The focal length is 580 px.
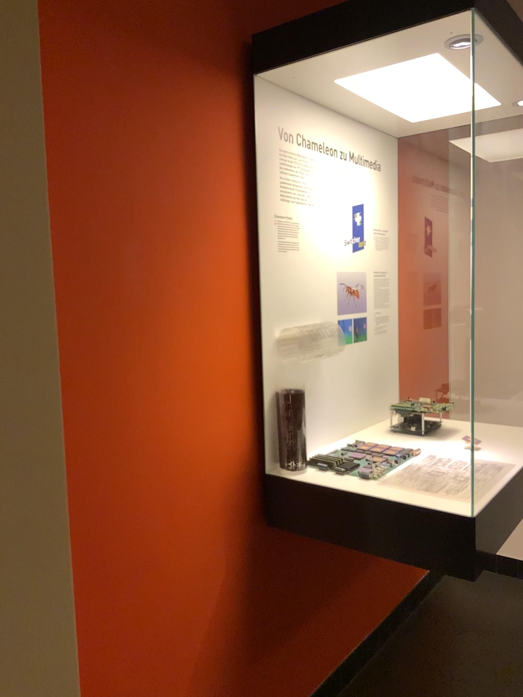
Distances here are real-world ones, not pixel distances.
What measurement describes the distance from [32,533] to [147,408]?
1.32 ft

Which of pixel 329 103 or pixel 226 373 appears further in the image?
pixel 329 103

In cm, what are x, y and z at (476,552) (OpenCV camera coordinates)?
(51, 50, 138)

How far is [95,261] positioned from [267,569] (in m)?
1.04

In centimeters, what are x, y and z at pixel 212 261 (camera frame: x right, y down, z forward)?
(-12, -20, 149)

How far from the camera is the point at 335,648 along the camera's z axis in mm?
2043

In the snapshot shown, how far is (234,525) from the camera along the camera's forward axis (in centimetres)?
159

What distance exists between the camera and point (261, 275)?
1616 mm

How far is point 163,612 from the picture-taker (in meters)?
1.37

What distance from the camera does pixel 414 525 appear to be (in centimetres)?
138

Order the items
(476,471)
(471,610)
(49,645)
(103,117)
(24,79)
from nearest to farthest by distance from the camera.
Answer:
(24,79)
(49,645)
(103,117)
(476,471)
(471,610)

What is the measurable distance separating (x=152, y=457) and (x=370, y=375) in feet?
3.08

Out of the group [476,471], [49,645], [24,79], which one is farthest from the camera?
[476,471]

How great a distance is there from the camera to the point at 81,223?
1156mm

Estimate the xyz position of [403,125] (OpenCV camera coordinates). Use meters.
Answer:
(0.46, -0.70, 1.90)

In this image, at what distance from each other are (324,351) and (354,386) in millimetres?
222

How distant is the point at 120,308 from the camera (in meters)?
1.25

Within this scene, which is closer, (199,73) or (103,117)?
(103,117)

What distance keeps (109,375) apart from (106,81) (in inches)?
23.9

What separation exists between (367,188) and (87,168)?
1032 millimetres

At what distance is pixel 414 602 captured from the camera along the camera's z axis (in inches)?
100

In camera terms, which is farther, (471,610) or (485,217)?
(471,610)

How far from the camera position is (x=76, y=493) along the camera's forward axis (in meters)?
1.17
